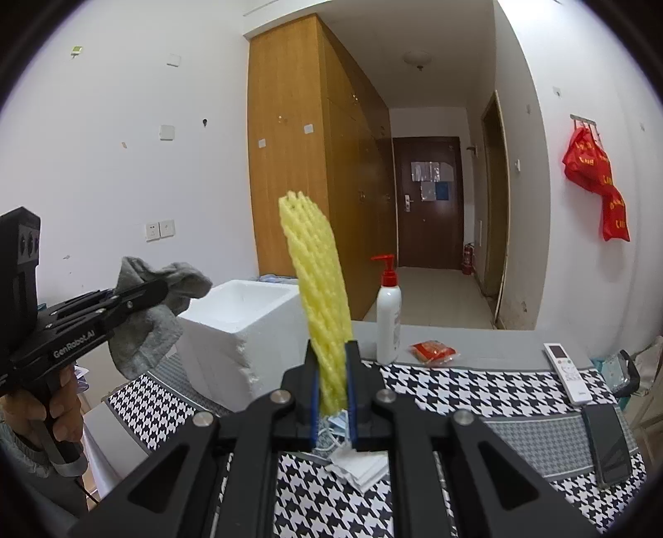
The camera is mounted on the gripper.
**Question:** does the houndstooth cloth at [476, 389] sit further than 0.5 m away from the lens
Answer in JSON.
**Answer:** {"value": false}

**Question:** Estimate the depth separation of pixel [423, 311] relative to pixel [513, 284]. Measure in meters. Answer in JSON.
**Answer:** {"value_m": 0.82}

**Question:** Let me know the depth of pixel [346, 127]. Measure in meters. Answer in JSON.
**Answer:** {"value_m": 1.67}

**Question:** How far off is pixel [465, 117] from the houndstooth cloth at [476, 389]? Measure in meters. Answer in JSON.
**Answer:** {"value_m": 4.06}

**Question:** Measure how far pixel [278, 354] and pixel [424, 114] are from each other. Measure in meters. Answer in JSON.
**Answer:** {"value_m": 4.10}

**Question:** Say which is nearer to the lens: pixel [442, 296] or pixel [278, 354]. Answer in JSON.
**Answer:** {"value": "pixel [278, 354]"}

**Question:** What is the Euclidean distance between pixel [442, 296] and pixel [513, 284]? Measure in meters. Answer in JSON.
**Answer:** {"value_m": 1.14}

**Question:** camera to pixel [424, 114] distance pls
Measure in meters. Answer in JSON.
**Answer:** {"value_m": 3.08}

